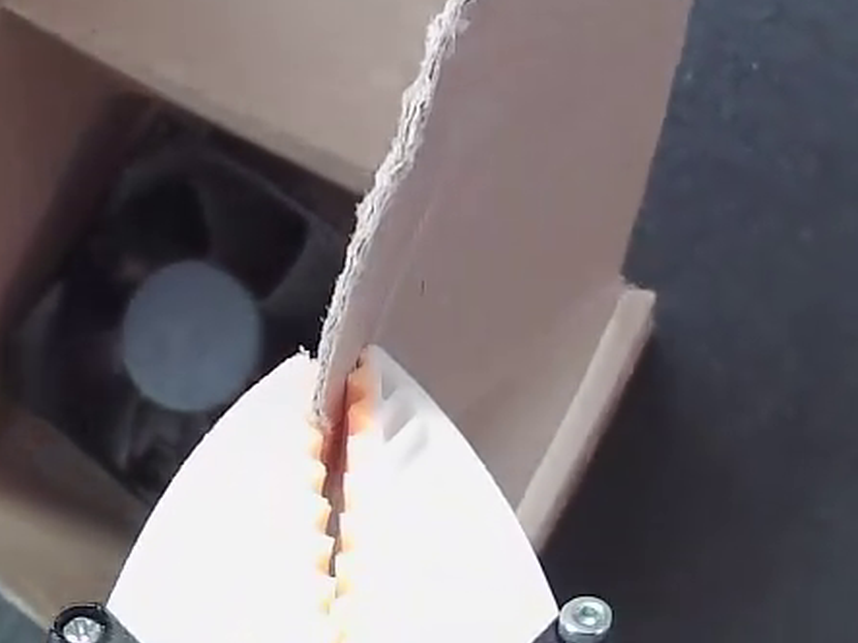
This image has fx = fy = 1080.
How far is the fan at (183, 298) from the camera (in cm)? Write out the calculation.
True size ~ 9.4 cm
Edge pixels: (67, 433), (283, 184)
Apparent size = sqrt((283 - 67)**2 + (433 - 184)**2) = 330 px
Distance from the camera = focal length * true size / apparent size = 1080 * 9.4 / 330 = 30.8 cm
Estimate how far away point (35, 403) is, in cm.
29.4
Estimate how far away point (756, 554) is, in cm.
25.5
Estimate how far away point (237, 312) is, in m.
0.283
